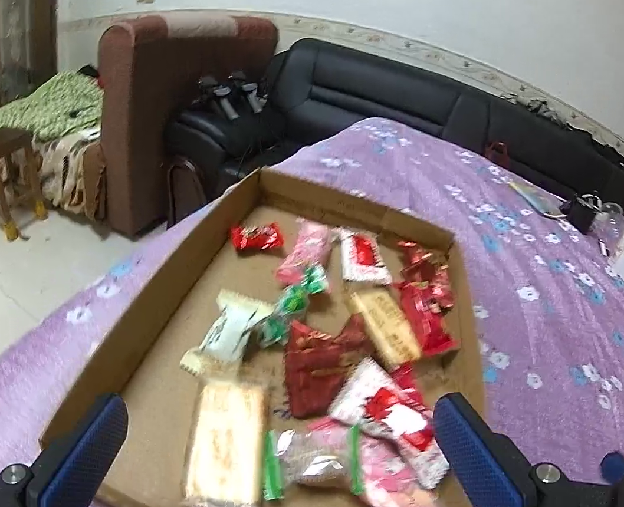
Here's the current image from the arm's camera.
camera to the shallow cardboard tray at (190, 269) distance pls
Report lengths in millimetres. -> It's about 241 mm away.
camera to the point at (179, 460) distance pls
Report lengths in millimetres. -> It's about 150 mm away.
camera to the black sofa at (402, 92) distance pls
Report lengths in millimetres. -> It's about 1456 mm away.
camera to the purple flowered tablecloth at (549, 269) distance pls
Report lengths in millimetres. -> It's about 408 mm away.
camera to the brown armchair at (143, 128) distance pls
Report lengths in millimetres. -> It's about 1184 mm away.
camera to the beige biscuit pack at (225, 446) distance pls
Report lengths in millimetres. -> It's about 154 mm away.
